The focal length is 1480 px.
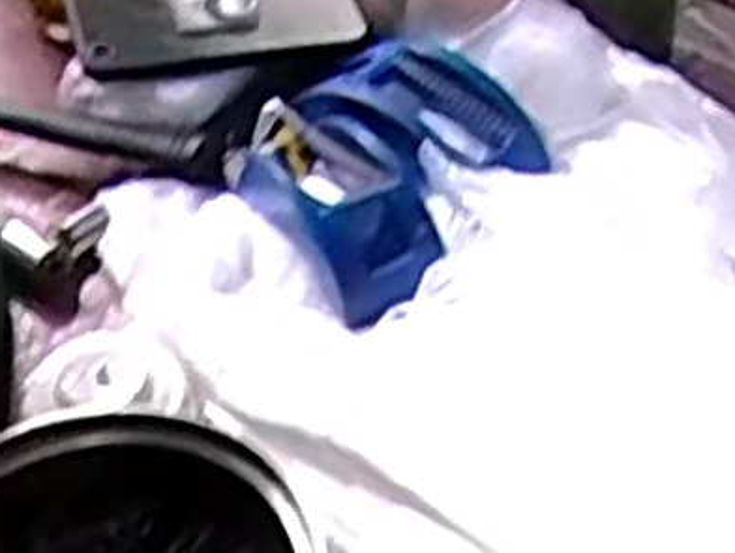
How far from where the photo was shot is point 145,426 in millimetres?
545

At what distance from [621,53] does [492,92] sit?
69mm

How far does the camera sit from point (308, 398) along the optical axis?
61.4 cm

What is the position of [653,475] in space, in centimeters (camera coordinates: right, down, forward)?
(10.9, 7.6, 57.4)

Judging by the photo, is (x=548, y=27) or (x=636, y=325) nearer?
(x=636, y=325)

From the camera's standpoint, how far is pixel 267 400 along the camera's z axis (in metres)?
0.613

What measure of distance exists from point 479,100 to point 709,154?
0.118m

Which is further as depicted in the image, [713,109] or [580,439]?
[713,109]

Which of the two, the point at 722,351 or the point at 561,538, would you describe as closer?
the point at 561,538

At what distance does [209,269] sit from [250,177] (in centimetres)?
5.6

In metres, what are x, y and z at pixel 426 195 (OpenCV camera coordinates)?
(0.028, -0.038, 0.700)

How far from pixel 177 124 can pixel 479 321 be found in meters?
0.216

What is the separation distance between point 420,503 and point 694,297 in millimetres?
158

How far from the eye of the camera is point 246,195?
2.379ft

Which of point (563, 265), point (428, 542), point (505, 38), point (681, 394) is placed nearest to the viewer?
point (428, 542)

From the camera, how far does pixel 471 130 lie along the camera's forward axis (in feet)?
2.483

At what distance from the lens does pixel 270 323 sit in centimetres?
66.6

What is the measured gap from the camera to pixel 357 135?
0.715 metres

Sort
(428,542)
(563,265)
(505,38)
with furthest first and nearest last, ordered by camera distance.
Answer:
(505,38)
(563,265)
(428,542)

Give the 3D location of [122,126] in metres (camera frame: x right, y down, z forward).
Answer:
(-0.125, -0.077, 0.749)

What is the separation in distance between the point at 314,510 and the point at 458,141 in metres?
0.229

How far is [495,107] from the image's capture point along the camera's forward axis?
2.452ft

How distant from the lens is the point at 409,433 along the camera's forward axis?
584 mm
